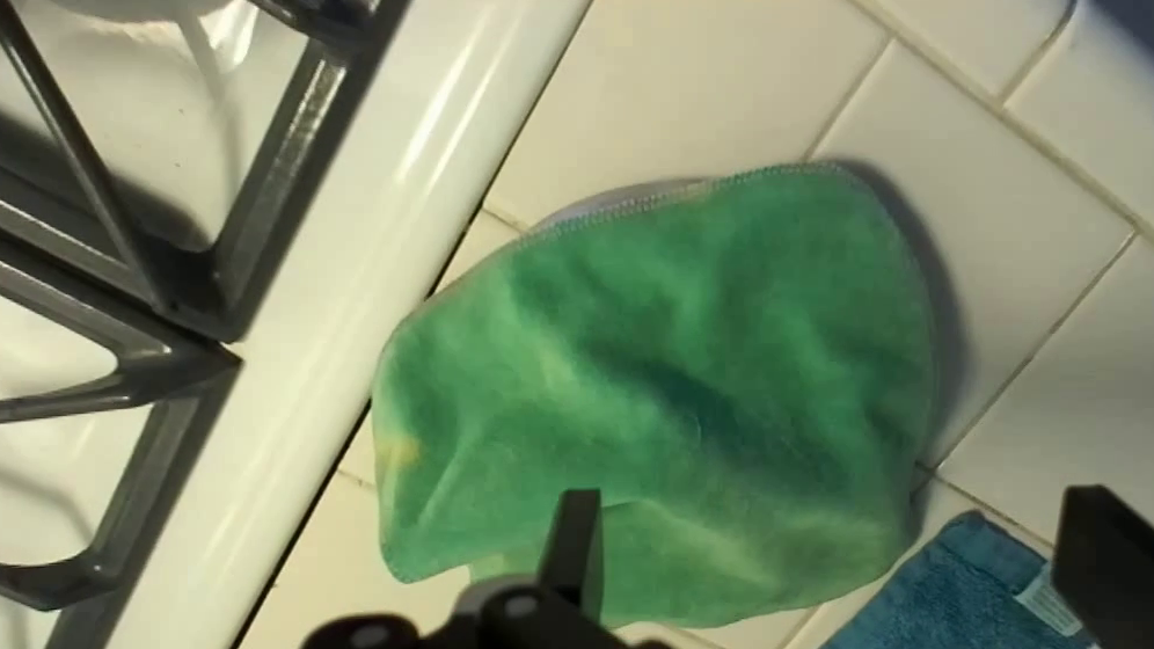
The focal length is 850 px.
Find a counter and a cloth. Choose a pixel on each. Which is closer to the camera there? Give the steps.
Counter: pixel (1134, 386), depth ≈ 31.5 cm
Cloth: pixel (670, 386), depth ≈ 25.4 cm
Comparison: 25.4 < 31.5
Closer to the camera: cloth
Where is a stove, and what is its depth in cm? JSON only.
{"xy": [415, 175], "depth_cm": 27.5}
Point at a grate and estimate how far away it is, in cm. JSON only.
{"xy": [297, 153], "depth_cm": 26.8}
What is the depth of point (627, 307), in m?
0.251
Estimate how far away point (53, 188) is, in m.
0.269
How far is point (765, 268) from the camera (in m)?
0.252
